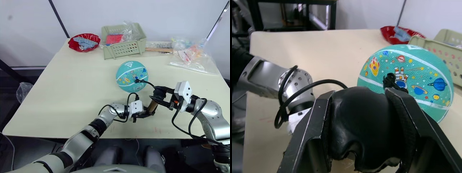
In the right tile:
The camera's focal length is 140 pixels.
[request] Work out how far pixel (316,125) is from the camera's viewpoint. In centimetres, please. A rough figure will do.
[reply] 6cm
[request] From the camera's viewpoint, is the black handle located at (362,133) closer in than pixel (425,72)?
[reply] Yes
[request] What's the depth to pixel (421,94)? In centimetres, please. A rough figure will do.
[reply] 21cm
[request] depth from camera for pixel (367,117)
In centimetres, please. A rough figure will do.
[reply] 7cm
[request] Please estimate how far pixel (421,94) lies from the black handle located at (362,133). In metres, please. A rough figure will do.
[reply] 0.18m
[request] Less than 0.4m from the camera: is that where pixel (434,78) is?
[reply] Yes
